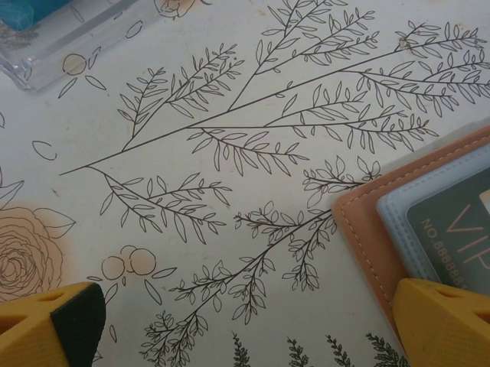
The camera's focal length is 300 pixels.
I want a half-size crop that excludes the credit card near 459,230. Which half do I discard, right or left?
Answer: right
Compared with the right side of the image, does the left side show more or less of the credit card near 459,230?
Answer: less
